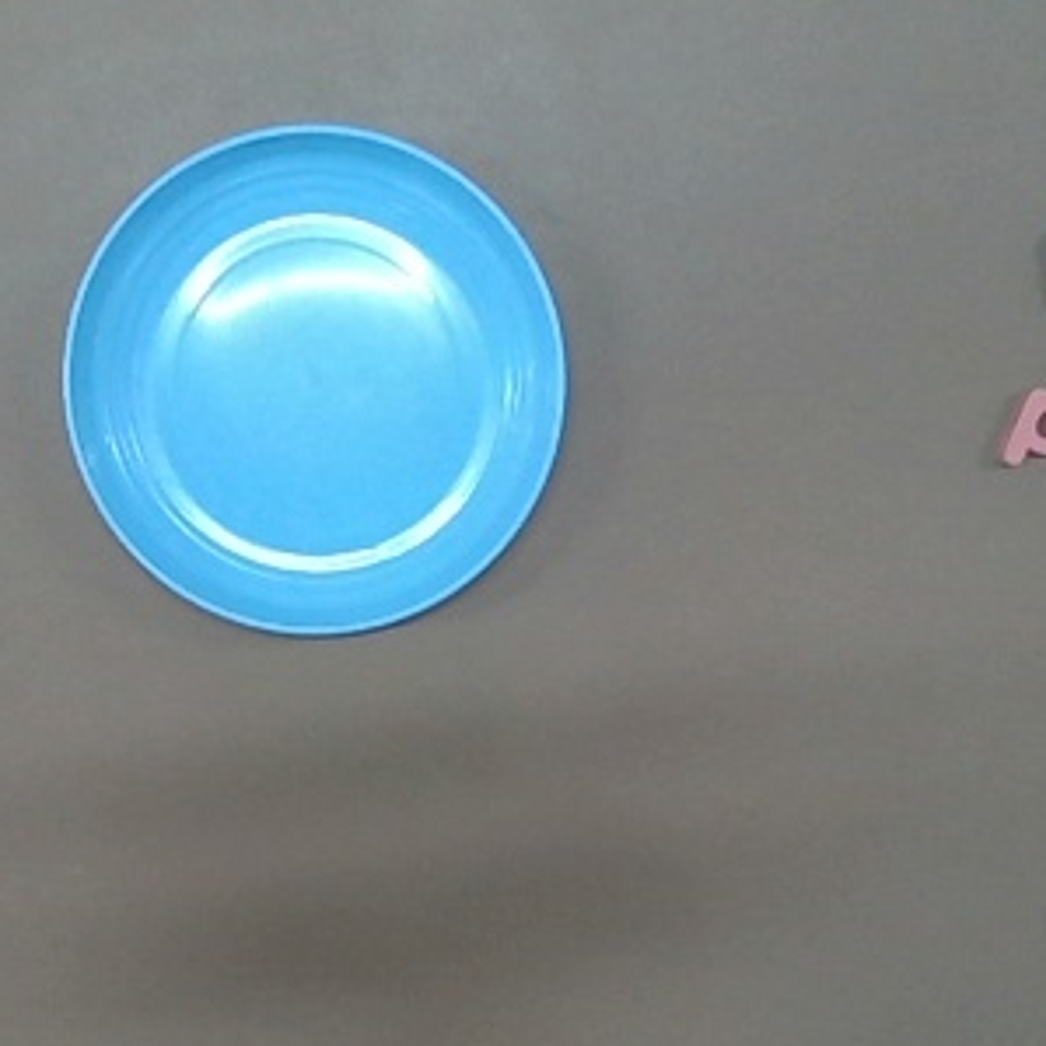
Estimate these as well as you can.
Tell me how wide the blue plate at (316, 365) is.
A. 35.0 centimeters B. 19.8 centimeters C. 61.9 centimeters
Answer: B. 19.8 centimeters
